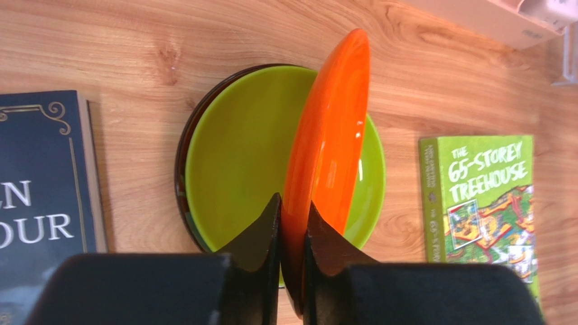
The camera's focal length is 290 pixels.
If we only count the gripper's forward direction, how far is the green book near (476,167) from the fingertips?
That'd be 9.7 centimetres.

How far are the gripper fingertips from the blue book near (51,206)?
12.4 centimetres, roughly.

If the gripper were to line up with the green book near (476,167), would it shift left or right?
From what I can see, right.

